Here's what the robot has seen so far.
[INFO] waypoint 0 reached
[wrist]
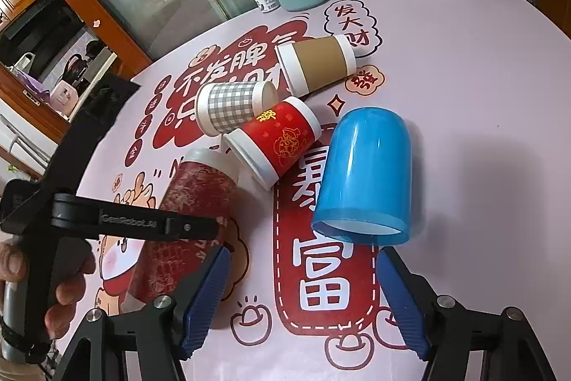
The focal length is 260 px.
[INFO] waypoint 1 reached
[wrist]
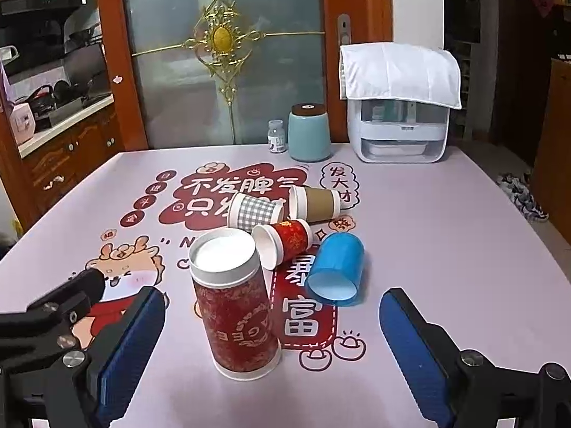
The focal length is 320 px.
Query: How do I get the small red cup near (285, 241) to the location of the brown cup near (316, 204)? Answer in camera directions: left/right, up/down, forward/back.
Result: Right: 6 cm / up: 6 cm / forward: 9 cm
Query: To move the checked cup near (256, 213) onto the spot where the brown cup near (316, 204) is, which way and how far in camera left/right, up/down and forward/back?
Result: Right: 11 cm / up: 1 cm / forward: 2 cm
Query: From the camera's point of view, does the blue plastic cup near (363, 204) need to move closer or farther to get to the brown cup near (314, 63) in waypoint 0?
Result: Farther
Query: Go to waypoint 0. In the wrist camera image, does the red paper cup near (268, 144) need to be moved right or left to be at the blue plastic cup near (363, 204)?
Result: Right
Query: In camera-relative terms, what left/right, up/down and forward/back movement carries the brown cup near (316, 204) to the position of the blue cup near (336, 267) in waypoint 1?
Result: Right: 1 cm / down: 9 cm / back: 16 cm
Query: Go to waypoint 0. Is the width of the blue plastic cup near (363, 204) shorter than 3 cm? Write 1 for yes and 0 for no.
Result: 0
